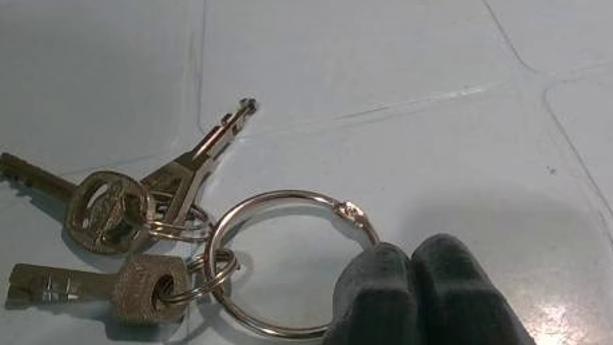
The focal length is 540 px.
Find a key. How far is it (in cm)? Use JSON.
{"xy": [132, 290], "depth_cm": 11.1}
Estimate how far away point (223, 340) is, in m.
0.109
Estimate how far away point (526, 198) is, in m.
0.136
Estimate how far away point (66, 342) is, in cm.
10.8
